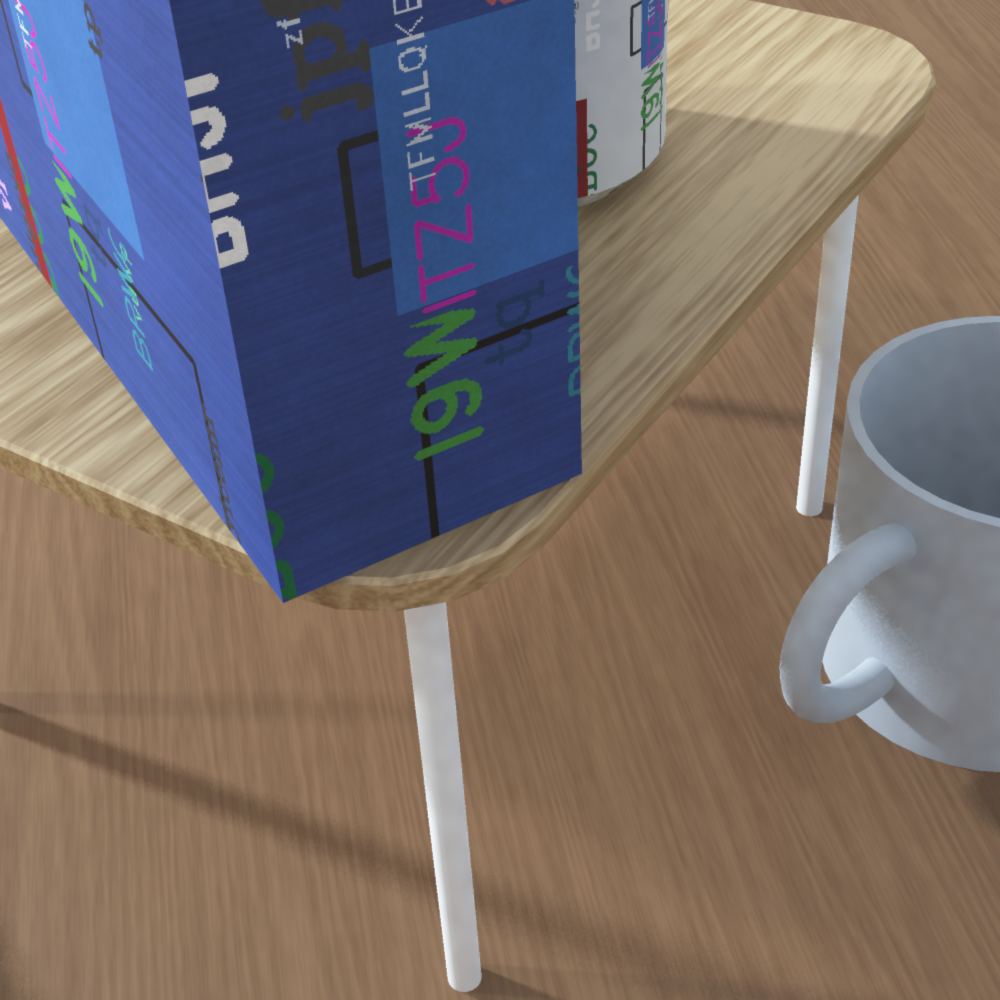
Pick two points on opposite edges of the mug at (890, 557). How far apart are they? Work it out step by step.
True size ≈ 10.7 cm
Opposite edges: (890, 341), (890, 740)
Apparent size = 740 - 341 = 399 px
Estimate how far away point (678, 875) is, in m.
0.40
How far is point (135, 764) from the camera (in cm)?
43.1
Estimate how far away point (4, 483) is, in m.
0.53
